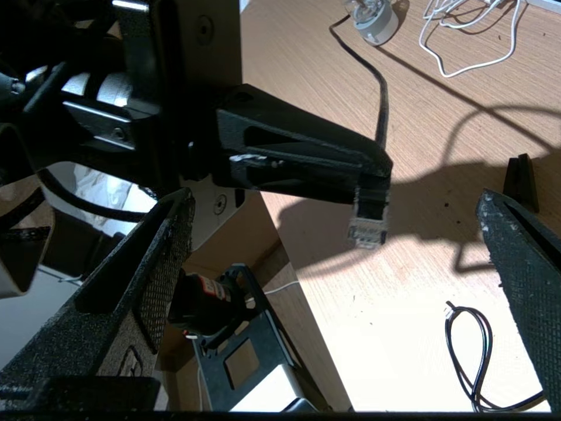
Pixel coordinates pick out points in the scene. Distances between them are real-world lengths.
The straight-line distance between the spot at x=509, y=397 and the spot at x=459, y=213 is 17.8 cm.
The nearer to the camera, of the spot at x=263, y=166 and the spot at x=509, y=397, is the spot at x=263, y=166.
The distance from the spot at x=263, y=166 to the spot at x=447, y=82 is 40.2 cm.
